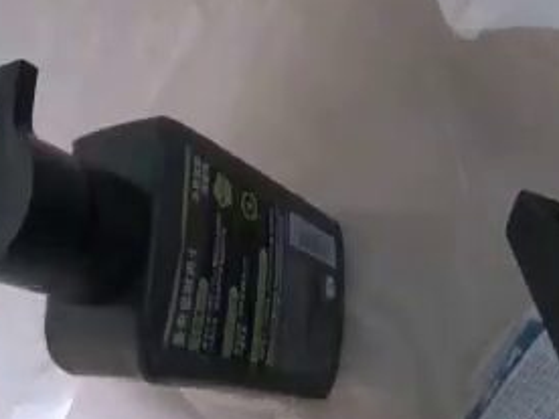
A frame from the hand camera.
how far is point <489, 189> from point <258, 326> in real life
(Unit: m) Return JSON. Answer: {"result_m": 0.089}
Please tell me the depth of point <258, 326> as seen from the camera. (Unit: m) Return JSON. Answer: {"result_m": 0.169}
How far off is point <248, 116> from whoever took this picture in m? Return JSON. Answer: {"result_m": 0.240}
